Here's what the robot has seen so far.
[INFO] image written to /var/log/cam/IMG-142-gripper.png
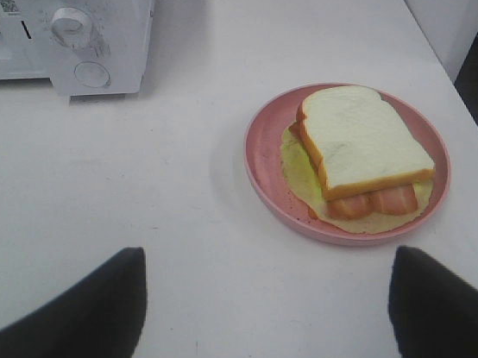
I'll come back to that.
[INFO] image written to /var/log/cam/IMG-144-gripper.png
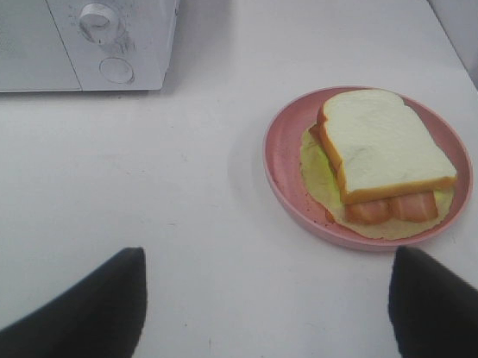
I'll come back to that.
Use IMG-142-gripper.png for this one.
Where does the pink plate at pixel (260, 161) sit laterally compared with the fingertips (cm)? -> 0.4 cm left
